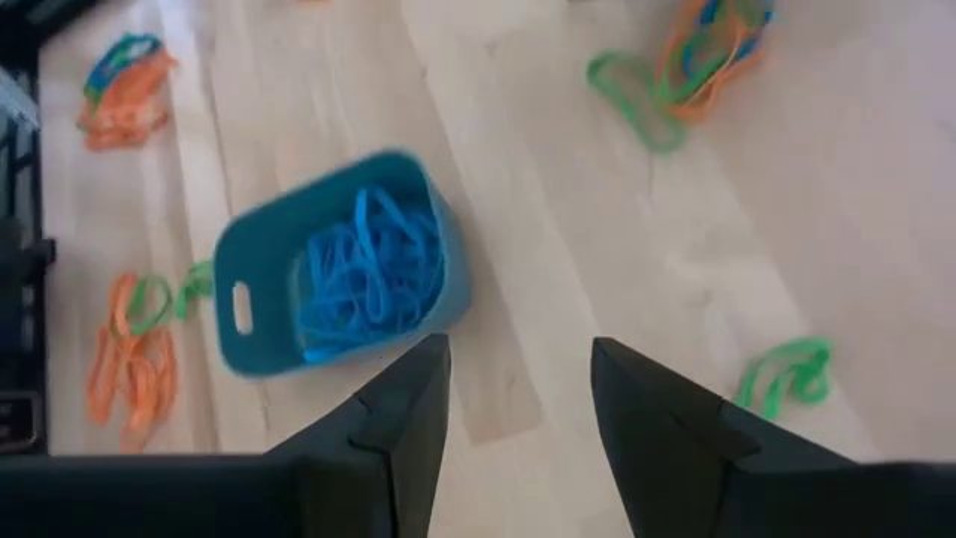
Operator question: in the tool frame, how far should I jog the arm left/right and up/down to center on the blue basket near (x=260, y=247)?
0.156 m left, 0.042 m down

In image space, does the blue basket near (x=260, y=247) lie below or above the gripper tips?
above

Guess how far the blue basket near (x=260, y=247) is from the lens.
0.322 m

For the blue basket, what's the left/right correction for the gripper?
0.156 m left

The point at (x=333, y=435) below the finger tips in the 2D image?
yes

